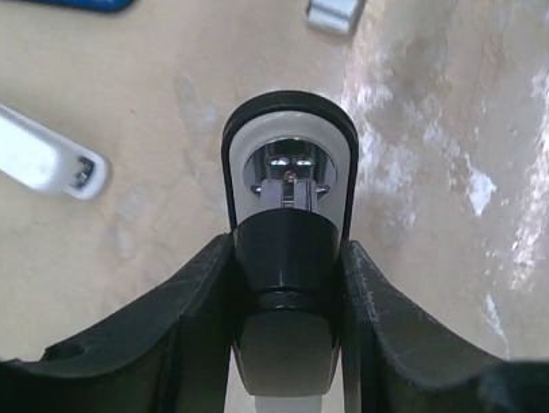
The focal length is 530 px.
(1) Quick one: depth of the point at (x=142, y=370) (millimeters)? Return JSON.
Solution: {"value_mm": 71}
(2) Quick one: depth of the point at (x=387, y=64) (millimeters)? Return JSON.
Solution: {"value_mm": 306}
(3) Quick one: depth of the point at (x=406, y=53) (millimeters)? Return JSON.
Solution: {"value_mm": 304}
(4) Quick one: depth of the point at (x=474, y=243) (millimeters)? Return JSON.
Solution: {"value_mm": 291}
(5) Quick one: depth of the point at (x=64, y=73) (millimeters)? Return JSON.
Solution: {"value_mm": 352}
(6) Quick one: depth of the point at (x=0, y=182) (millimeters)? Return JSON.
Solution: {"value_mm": 357}
